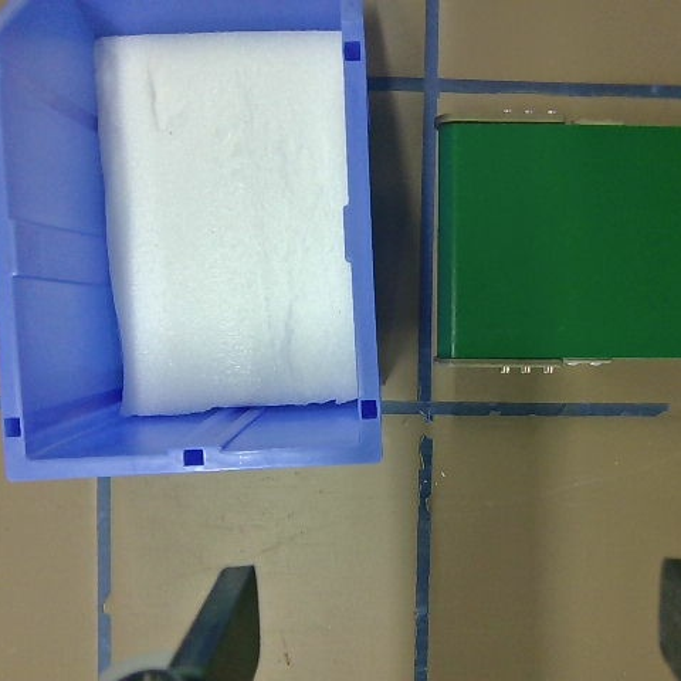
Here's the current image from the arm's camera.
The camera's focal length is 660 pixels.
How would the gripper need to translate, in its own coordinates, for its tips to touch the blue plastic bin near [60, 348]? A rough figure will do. left by 22 centimetres / up by 3 centimetres / forward by 23 centimetres
